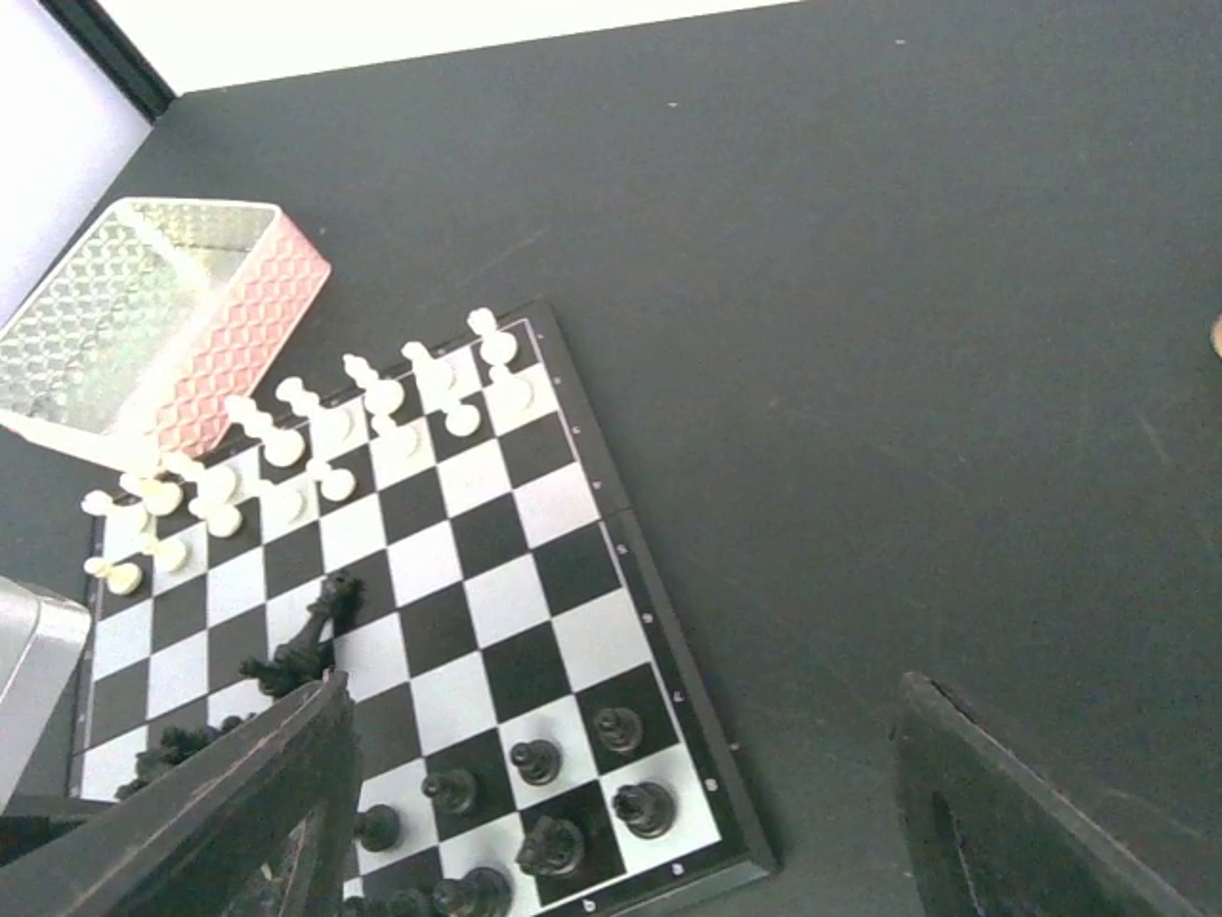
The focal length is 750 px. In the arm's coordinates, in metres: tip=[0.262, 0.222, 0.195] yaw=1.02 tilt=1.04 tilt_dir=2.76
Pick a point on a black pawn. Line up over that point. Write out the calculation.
Black pawn: pixel (537, 759)
Going straight down, the gripper lands at: (769, 845)
Offset right in the picture ≈ -0.076 m
Offset up in the picture ≈ 0.028 m
Picture right, in the arm's axes = (cos(yaw), sin(yaw)) = (cos(1.02), sin(1.02)) = (0.523, 0.852)
Picture up, in the arm's axes = (-sin(yaw), cos(yaw)) = (-0.852, 0.523)
Move = offset right × picture right + offset up × picture up = -0.076 × (0.523, 0.852) + 0.028 × (-0.852, 0.523) = (-0.064, -0.050) m
Target = tip + move = (0.262, 0.222) + (-0.064, -0.050) = (0.198, 0.172) m
Distance to move = √((-0.064)² + (-0.050)²) = 0.081 m
Lined up to begin with (within 0.02 m)? 0.081 ≥ 0.02, so no
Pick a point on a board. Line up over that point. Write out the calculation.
Board: pixel (516, 616)
Going straight down, the gripper lands at: (769, 845)
Offset right in the picture ≈ -0.092 m
Offset up in the picture ≈ 0.084 m
Picture right, in the arm's axes = (cos(yaw), sin(yaw)) = (cos(1.02), sin(1.02)) = (0.523, 0.852)
Picture up, in the arm's axes = (-sin(yaw), cos(yaw)) = (-0.852, 0.523)
Move = offset right × picture right + offset up × picture up = -0.092 × (0.523, 0.852) + 0.084 × (-0.852, 0.523) = (-0.120, -0.034) m
Target = tip + move = (0.262, 0.222) + (-0.120, -0.034) = (0.142, 0.188) m
Distance to move = √((-0.120)² + (-0.034)²) = 0.125 m
Lined up to begin with (within 0.02 m)? 0.125 ≥ 0.02, so no
